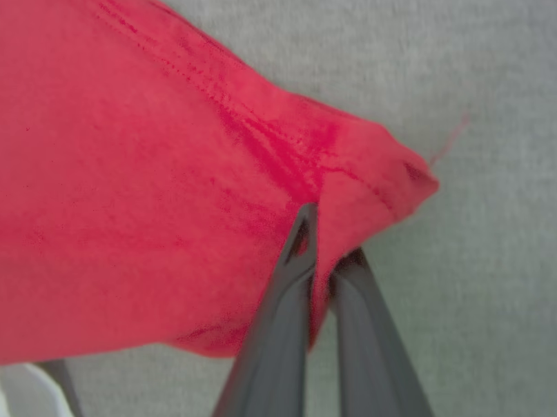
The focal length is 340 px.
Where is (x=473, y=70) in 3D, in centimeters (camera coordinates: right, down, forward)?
(7.8, -5.6, 12.5)

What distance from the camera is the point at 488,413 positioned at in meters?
0.124

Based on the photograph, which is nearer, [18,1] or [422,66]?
[422,66]

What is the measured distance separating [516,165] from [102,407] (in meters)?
0.195

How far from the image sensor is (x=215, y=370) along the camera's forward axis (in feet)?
0.464

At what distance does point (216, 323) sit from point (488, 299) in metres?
0.106

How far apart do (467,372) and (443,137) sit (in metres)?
0.092

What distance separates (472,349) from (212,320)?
101 mm

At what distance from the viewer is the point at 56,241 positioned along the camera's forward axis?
0.147 meters

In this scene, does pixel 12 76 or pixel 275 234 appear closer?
pixel 275 234

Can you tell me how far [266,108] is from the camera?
0.133 metres

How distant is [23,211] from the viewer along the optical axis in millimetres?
149

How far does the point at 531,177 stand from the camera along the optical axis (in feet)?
0.394

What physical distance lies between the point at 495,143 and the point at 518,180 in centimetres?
1.7

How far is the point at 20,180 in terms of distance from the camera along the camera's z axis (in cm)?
15.0

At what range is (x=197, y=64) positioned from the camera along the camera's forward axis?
138mm

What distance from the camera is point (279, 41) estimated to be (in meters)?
0.137

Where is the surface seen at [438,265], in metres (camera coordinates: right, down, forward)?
(0.062, 0.022, 0.125)

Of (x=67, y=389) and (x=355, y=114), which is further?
(x=67, y=389)

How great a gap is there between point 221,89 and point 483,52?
107 millimetres

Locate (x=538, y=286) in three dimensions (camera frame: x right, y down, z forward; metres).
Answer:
(0.100, 0.030, 0.119)
